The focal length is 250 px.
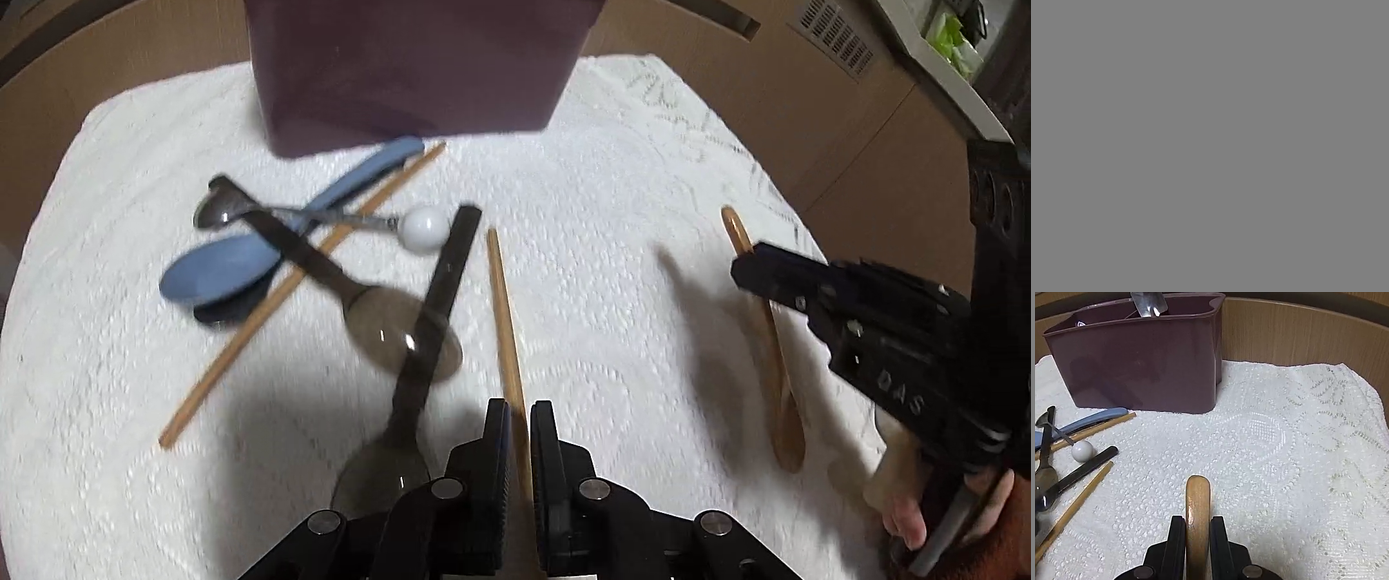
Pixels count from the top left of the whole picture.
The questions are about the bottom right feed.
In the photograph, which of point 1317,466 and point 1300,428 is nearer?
point 1317,466

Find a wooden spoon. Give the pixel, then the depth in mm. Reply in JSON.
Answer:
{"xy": [1197, 500], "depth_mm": 124}

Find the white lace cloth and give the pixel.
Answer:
(1300, 467)

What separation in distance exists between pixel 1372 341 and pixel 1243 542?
0.940 ft

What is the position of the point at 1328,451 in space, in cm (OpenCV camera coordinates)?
(10.4, 1.3, 20.6)

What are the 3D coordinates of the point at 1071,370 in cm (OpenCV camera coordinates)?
(-15.3, -7.5, 23.8)

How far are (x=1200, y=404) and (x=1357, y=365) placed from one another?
0.22m

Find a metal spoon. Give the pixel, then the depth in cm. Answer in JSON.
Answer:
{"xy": [1150, 299], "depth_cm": 23.0}

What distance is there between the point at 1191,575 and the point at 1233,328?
0.959ft

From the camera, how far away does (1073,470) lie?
0.683ft

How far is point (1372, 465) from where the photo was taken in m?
0.18

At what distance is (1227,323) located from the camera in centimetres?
30.5

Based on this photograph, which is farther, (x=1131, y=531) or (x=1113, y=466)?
(x=1113, y=466)

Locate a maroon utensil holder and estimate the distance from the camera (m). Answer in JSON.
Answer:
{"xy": [1142, 362], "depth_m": 0.220}

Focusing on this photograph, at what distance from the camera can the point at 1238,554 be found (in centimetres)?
9.0

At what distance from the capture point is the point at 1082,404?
0.902ft

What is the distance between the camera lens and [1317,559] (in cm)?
14.0

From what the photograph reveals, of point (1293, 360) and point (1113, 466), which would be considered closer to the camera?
point (1113, 466)

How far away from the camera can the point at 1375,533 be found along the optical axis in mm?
142

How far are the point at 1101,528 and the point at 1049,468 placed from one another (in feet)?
0.30

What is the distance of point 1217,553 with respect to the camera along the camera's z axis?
0.294 feet
